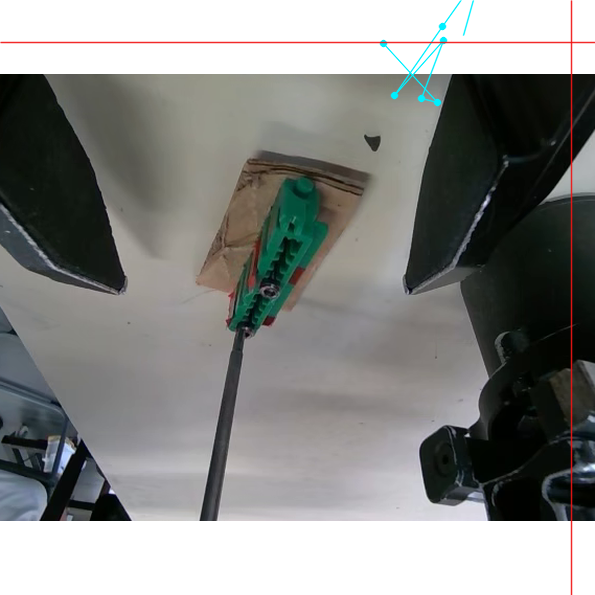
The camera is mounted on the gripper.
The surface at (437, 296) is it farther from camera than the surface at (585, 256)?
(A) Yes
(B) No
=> A
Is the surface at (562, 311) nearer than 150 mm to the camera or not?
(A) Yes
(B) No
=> A
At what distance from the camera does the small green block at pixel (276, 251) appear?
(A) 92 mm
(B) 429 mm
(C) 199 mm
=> A
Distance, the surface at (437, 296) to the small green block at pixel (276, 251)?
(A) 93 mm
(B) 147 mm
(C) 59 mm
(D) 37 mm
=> C
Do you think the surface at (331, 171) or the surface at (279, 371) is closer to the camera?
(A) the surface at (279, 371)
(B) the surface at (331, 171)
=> B
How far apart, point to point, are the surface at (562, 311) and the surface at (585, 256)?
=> 15 mm
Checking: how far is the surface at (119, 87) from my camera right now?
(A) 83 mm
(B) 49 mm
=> A
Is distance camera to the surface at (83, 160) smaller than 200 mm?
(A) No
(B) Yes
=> B
